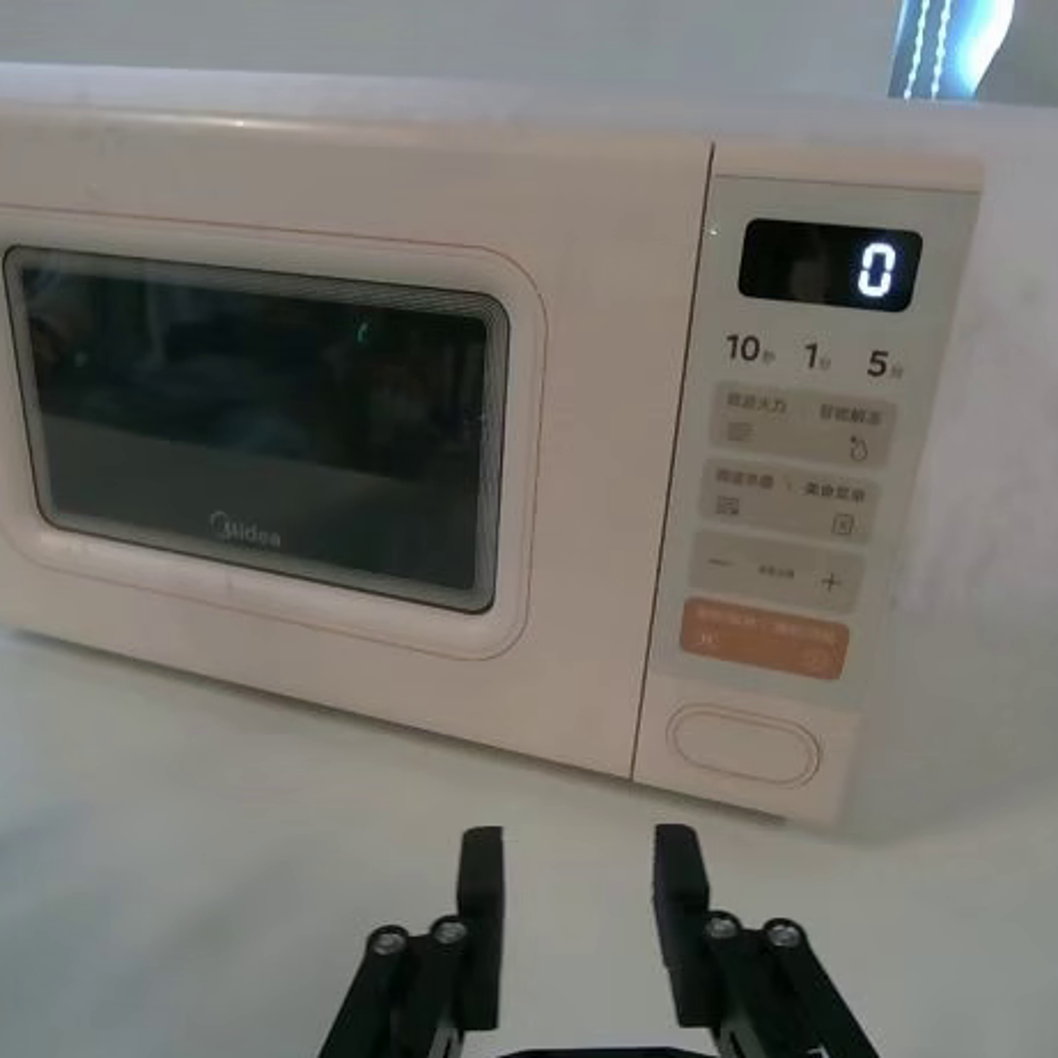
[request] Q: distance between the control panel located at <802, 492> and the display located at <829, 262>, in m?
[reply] 0.073
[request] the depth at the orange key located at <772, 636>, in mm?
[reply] 323
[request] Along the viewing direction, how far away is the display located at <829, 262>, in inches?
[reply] 10.8
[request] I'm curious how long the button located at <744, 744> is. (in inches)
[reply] 2.2
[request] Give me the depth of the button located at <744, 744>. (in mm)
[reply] 341
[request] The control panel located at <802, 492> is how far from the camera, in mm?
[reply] 302
